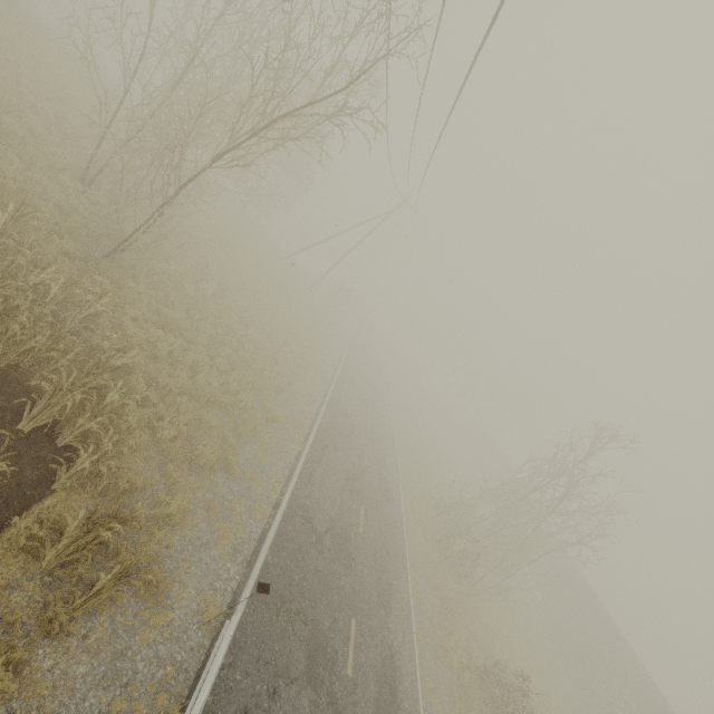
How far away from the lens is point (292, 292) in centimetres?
2816

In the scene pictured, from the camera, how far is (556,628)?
29.4 metres

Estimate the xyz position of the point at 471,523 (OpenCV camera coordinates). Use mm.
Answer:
(6581, 9599, 20547)

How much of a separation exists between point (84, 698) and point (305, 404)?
1299 cm

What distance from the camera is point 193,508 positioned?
27.9ft

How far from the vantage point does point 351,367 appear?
97.9 feet

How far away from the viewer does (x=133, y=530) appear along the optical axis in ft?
23.1

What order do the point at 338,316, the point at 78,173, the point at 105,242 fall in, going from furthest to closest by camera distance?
the point at 338,316 > the point at 78,173 > the point at 105,242

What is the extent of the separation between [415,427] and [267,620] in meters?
30.1

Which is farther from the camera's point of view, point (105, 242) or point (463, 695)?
point (463, 695)

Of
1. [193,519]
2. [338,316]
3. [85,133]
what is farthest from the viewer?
[338,316]

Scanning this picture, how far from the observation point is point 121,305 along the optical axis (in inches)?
432

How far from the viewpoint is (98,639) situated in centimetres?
559

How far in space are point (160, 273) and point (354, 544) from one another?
12173 millimetres

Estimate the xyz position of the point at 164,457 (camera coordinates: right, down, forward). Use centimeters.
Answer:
(-474, 249, 879)

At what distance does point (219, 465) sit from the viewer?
10.1m

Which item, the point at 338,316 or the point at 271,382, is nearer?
the point at 271,382

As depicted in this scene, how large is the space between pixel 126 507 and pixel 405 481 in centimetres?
1928

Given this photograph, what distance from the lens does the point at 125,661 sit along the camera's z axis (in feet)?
18.7

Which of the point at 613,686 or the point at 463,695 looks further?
the point at 613,686

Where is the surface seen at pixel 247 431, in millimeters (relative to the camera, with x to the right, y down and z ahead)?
(-3557, 2401, 11555)

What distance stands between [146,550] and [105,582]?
1.11m
